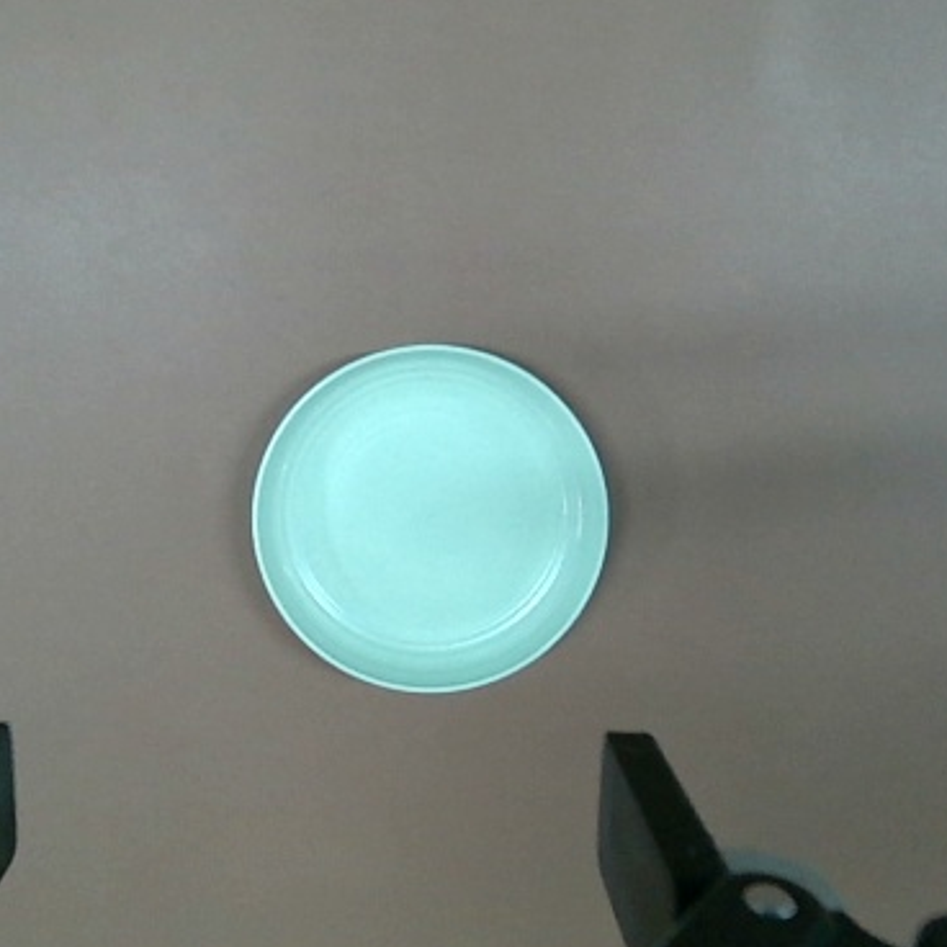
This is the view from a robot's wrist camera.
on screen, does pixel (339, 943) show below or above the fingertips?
below

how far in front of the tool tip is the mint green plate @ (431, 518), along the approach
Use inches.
16.5

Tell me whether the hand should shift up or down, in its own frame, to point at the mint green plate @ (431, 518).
down

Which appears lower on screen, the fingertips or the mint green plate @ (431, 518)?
the fingertips

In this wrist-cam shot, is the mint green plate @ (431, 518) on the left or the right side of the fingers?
right

